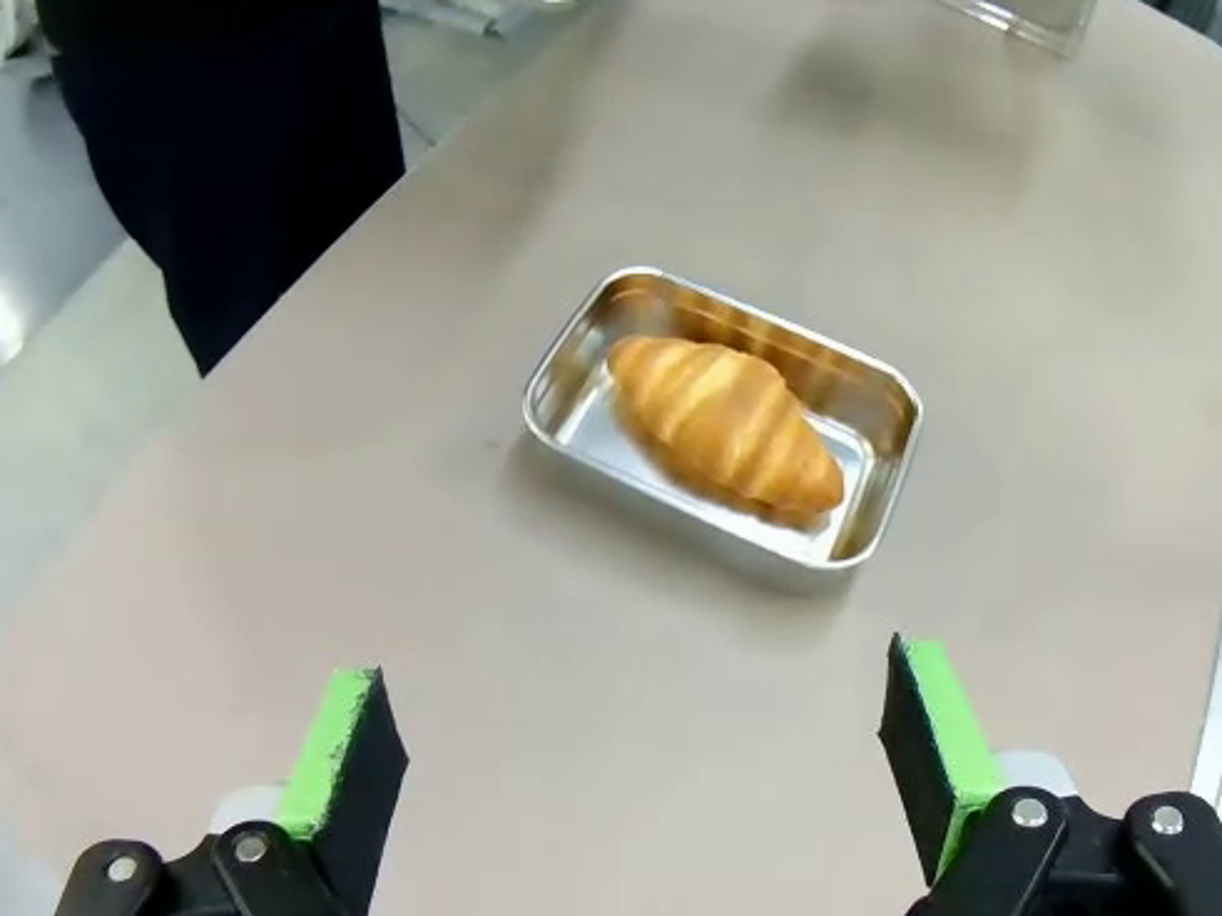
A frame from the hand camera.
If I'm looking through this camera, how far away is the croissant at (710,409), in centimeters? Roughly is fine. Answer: 46
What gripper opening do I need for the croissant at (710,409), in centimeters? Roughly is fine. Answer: 8
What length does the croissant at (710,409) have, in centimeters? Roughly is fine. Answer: 13
